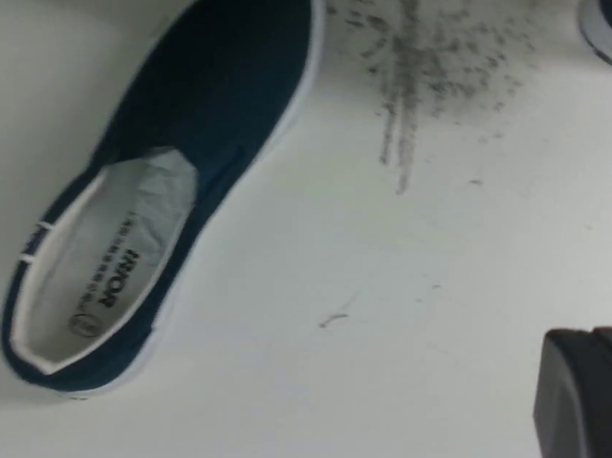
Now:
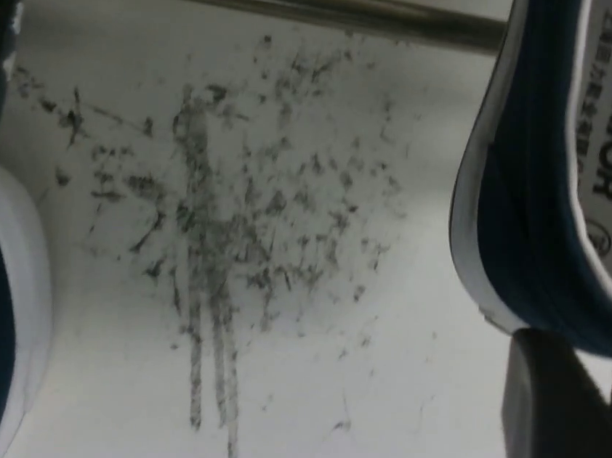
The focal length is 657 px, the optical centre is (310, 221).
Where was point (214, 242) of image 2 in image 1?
[412, 60]
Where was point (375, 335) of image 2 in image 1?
[506, 135]
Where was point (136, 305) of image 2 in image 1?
[360, 85]
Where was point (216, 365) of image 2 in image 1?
[401, 130]
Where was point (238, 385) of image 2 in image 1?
[414, 144]
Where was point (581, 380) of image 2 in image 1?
on the gripper
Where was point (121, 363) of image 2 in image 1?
[345, 115]
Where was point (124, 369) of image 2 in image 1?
[347, 119]
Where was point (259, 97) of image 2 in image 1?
out of view
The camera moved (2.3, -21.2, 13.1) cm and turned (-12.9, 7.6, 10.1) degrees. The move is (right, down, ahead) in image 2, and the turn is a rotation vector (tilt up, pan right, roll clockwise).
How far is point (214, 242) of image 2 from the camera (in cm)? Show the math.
In image 1: (412, 60)
Lens distortion: small
Corrected for the turn = (412, 60) rotated by (12.9, -7.6, -10.1) degrees = (283, -115)
Disparity in y = -115 - 242 = -357 px
Pixels from centre = -115 - 221 = -336 px
Depth = (focal length × move down - pixels from centre × move ahead) / disparity = (657 × (-21.2) - (-336) × 13.1) / (-357) = (-13928.4 - (-4401.6)) / (-357) = -9526.8 / (-357) = 26.7 cm
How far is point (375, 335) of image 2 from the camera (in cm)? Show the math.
In image 1: (506, 135)
Lens distortion: small
Corrected for the turn = (506, 135) rotated by (12.9, -7.6, -10.1) degrees = (392, -45)
Disparity in y = -45 - 335 = -380 px
Pixels from centre = -45 - 221 = -266 px
Depth = (focal length × move down - pixels from centre × move ahead) / disparity = (657 × (-21.2) - (-266) × 13.1) / (-380) = (-13928.4 - (-3484.6)) / (-380) = -10443.8 / (-380) = 27.5 cm
